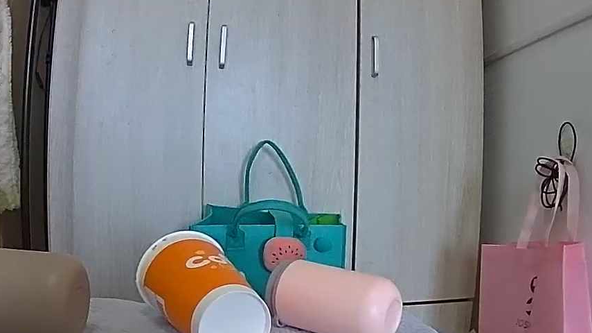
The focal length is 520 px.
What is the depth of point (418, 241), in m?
1.24
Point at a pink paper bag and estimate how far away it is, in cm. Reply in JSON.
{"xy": [536, 307], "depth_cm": 90.7}
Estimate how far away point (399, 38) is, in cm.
116.1
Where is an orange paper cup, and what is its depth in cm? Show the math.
Position in the image: (185, 276)
Edge pixels: (177, 329), (233, 266)
Span in pixels = √((233 − 177)² + (329 − 266)²) = 84 px
True span ≈ 6.6 cm
Depth = focal length × true span ÷ span in pixels = 520 × 6.6 ÷ 84 = 40.9 cm
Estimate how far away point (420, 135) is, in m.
1.21
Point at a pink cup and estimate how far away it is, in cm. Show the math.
Position in the image: (343, 304)
Edge pixels: (266, 288), (401, 317)
Span in pixels = √((401 − 266)² + (317 − 288)²) = 138 px
True span ≈ 12.1 cm
Depth = focal length × true span ÷ span in pixels = 520 × 12.1 ÷ 138 = 45.6 cm
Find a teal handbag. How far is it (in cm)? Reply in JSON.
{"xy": [244, 229], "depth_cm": 93.9}
